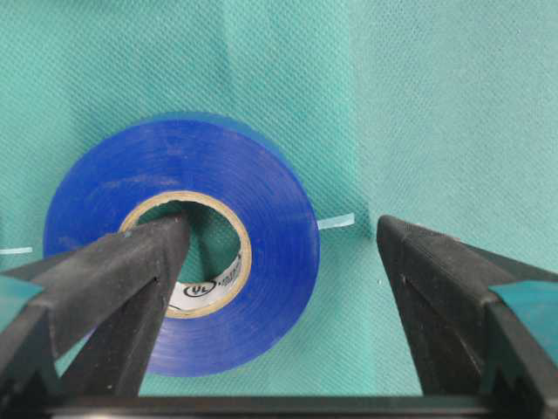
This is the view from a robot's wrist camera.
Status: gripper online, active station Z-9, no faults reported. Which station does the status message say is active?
The active station is Z-9.
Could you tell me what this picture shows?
A roll of blue tape lies on a teal-green fabric surface, with the dark jaws of a gripper reaching in from the bottom of the view.
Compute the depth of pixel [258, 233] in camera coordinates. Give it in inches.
around 5.9 in
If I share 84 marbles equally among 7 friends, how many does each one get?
Each friend gets 12 marbles.
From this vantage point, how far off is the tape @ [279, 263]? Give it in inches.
around 6.0 in
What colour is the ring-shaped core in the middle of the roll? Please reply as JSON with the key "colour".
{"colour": "beige"}
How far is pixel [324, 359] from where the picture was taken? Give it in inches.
around 7.5 in
